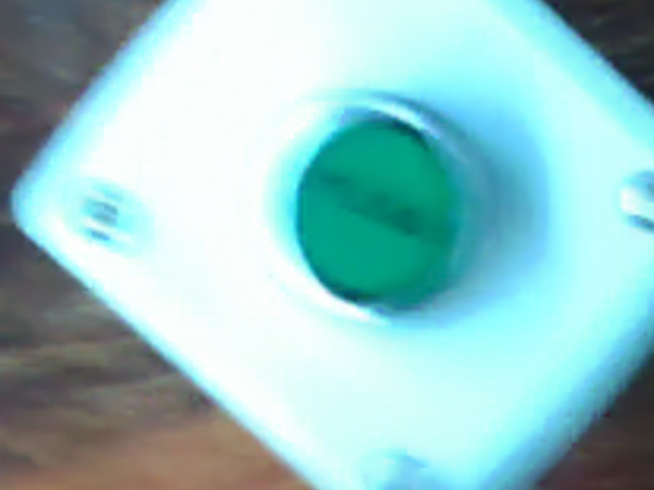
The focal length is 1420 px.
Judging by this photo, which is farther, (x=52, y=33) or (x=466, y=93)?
(x=52, y=33)

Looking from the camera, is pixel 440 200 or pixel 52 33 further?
pixel 52 33

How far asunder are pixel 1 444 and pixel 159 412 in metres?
0.03

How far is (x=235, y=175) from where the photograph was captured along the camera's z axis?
19.9 centimetres

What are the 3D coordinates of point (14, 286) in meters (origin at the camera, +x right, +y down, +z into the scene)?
(-0.058, 0.008, 0.283)

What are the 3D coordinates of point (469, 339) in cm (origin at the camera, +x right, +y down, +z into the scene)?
(1.9, 1.3, 19.3)

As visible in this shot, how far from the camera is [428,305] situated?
191 millimetres

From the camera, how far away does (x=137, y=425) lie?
28.1cm

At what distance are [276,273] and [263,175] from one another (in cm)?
1.3

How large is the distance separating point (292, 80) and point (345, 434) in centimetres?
4.9

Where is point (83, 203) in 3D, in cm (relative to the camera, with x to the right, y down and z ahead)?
(-3.2, -0.5, 20.3)

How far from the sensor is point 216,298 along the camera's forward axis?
0.20 metres

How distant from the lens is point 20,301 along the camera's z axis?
283 millimetres

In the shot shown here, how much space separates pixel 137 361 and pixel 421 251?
0.359 feet

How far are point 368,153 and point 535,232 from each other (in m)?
0.03

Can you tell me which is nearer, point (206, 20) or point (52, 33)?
point (206, 20)

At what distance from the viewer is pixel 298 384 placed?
0.653ft

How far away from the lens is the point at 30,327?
0.929 ft

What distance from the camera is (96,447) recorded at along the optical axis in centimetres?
28.3

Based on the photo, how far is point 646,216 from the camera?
188 millimetres

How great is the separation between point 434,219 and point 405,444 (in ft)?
0.11
